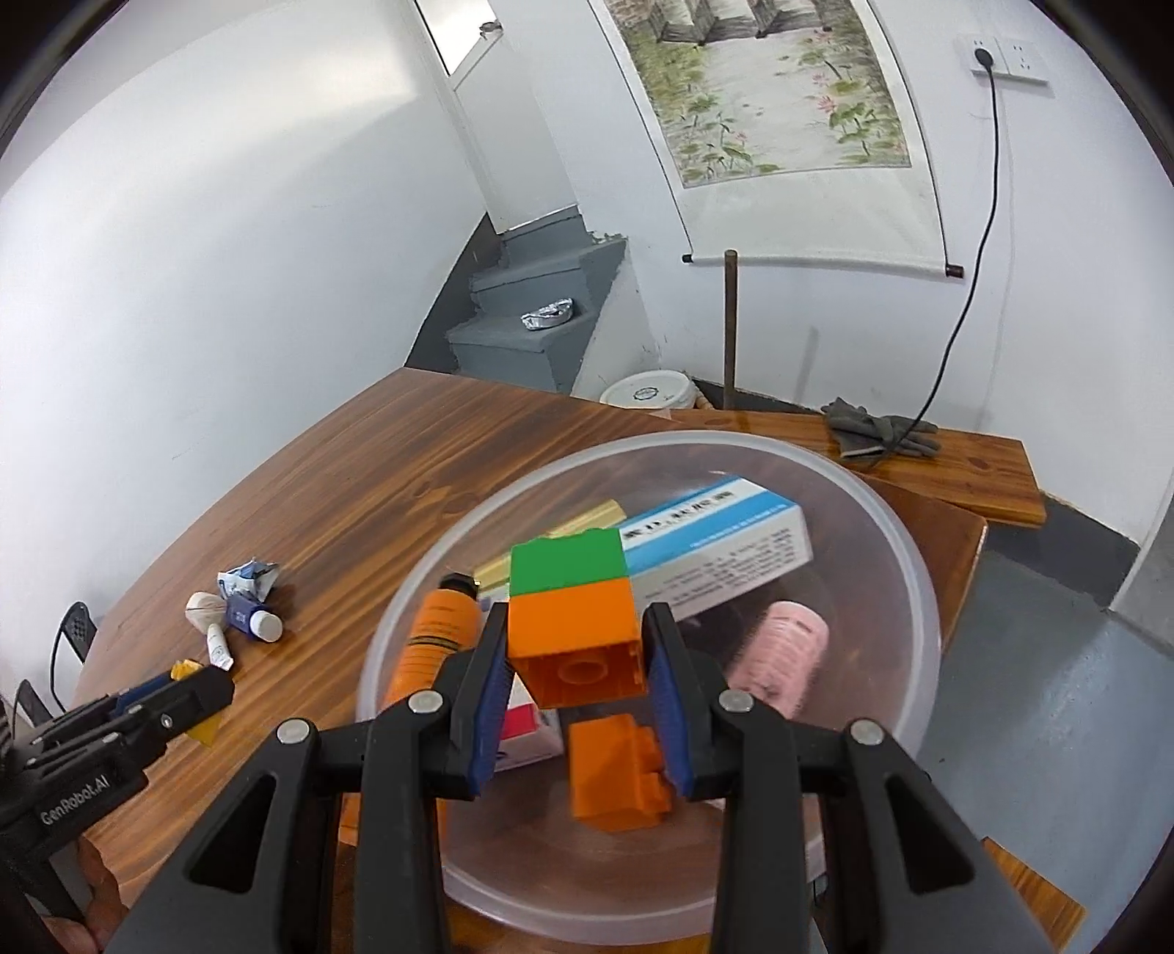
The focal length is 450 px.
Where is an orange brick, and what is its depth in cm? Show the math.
Pixel: (577, 650)
Edge pixels: (508, 657), (639, 635)
Apparent size = √((639 - 508)² + (657 - 635)²) = 133 px
True size ≈ 3.1 cm
Depth = focal length × true size / apparent size = 450 × 3.1 / 133 = 10.5 cm
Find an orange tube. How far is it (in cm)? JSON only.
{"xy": [446, 624], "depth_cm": 15.7}
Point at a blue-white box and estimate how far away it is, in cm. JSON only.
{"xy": [698, 551], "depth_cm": 14.7}
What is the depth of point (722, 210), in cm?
94.3
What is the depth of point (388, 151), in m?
1.45
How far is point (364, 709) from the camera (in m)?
0.15
